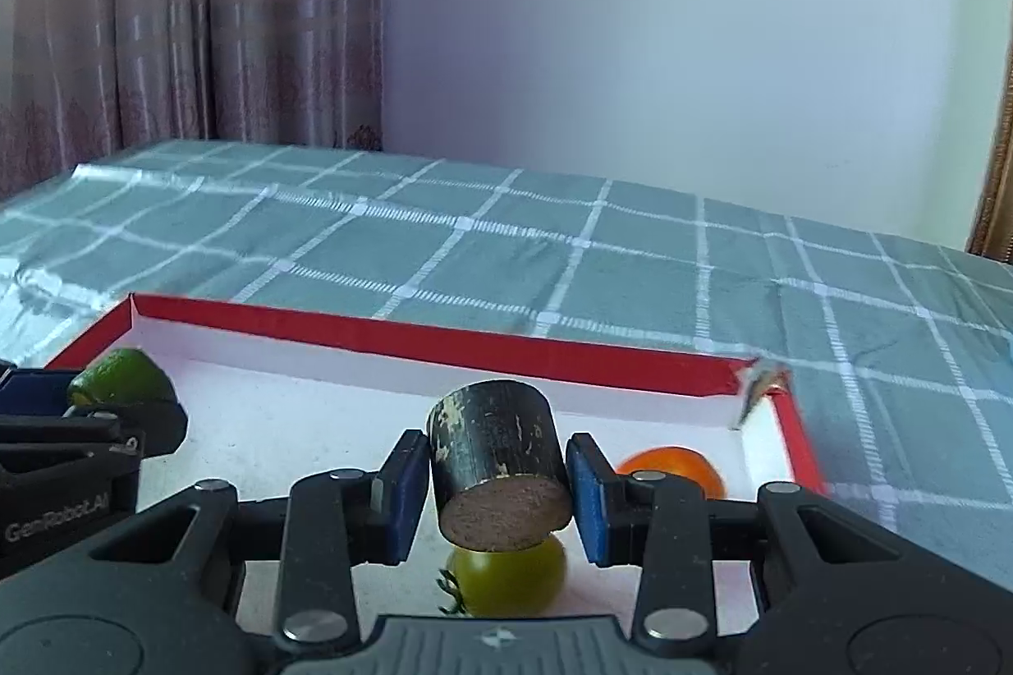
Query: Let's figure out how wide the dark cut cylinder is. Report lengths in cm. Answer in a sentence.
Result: The dark cut cylinder measures 2.7 centimetres across.
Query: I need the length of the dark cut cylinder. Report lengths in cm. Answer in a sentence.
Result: In the real world, the longest dimension of the dark cut cylinder is about 3.8 centimetres.
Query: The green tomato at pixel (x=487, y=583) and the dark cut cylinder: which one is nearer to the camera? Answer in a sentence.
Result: The green tomato at pixel (x=487, y=583) and the dark cut cylinder differ in depth, and the closer of them is the dark cut cylinder.
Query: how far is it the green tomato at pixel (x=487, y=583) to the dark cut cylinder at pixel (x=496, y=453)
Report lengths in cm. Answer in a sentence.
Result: The Euclidean distance from the green tomato at pixel (x=487, y=583) to the dark cut cylinder at pixel (x=496, y=453) measures 6.9 centimetres.
